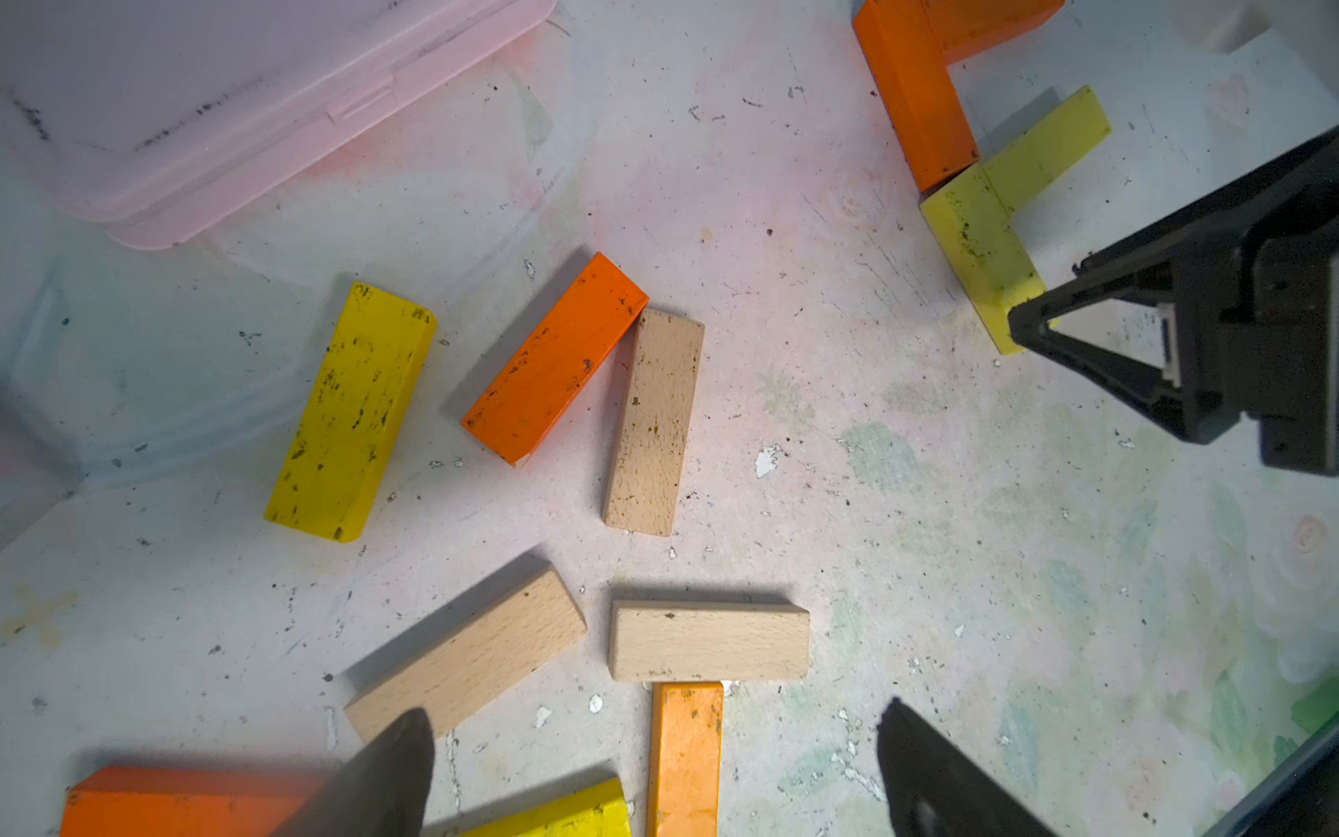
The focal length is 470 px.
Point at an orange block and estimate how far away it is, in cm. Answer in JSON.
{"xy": [527, 396], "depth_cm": 18.9}
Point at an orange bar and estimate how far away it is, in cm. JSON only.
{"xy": [895, 33], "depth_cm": 22.8}
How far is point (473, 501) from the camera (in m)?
0.197
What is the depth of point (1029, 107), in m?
0.261
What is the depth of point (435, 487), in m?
0.194
